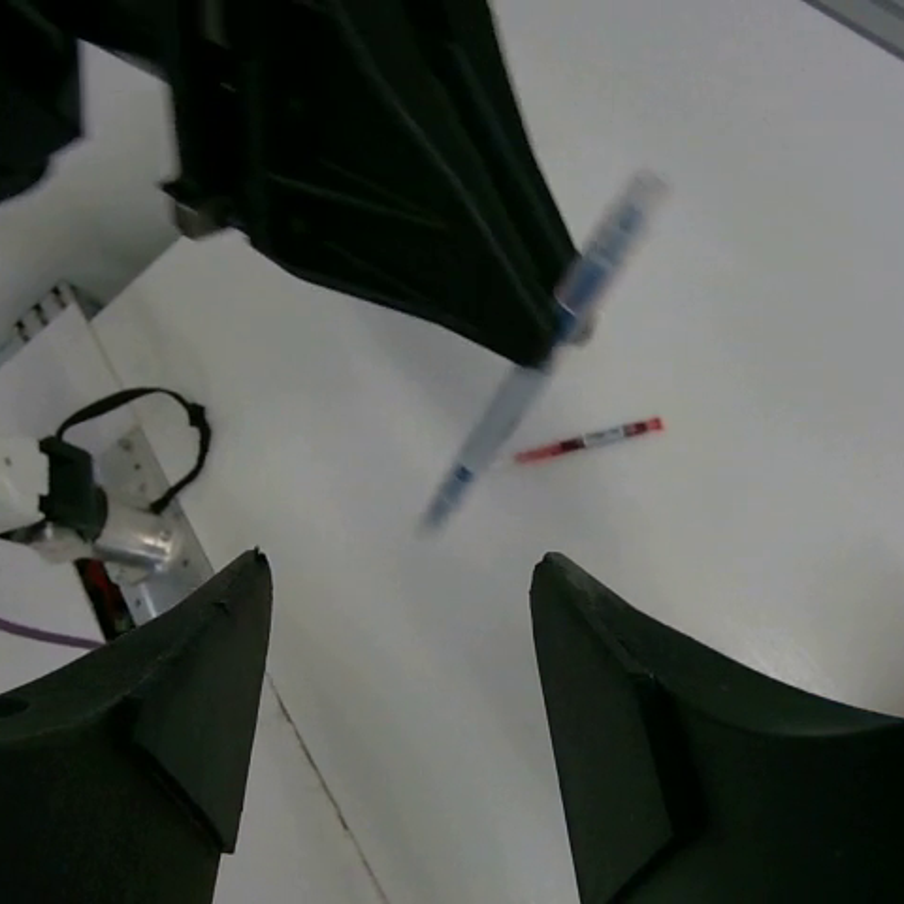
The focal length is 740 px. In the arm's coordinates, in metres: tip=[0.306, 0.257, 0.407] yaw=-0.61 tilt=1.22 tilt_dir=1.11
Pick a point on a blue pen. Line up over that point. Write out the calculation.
Blue pen: at (592, 274)
Going straight down, the gripper lands at: (630, 671)
Gap right in the image ≈ 0.043 m, after correcting for the viewing angle (in raw pixels, the point is left of the landing spot)
Gap up in the image ≈ 0.059 m
Image right, in the arm's axes = (cos(yaw), sin(yaw)) = (cos(-0.61), sin(-0.61)) = (0.820, -0.573)
Image up, in the arm's axes = (-sin(yaw), cos(yaw)) = (0.573, 0.820)
Move = gap right × image right + gap up × image up = 0.043 × (0.820, -0.573) + 0.059 × (0.573, 0.820) = (0.069, 0.024) m
New position = tip + move = (0.306, 0.257) + (0.069, 0.024) = (0.375, 0.281) m
Length of the move = √(0.069² + 0.024²) = 0.073 m
Lined up before moving (within 0.02 m)? 0.073 ≥ 0.02, so no
